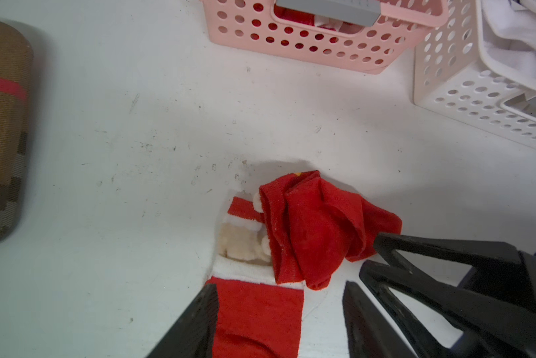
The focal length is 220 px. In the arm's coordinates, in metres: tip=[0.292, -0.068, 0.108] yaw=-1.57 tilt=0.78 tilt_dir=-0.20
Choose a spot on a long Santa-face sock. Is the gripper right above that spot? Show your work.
Long Santa-face sock: pixel (257, 317)
Where the gripper would land: (260, 268)
Gap right in the image ≈ 0.000 m
Gap up in the image ≈ -0.034 m
Image right, in the arm's axes = (cos(yaw), sin(yaw)) = (cos(-1.57), sin(-1.57)) = (0.001, -1.000)
Image up, in the arm's axes = (-sin(yaw), cos(yaw)) = (1.000, 0.001)
Move = gap right × image right + gap up × image up = 0.000 × (0.001, -1.000) + (-0.034) × (1.000, 0.001) = (-0.034, 0.000) m
New position = tip + move = (0.292, -0.068) + (-0.034, 0.000) = (0.258, -0.068) m
Distance to move = √((-0.034)² + 0.000²) = 0.034 m
Lined up (within 0.02 m)? 0.034 ≥ 0.02, so no
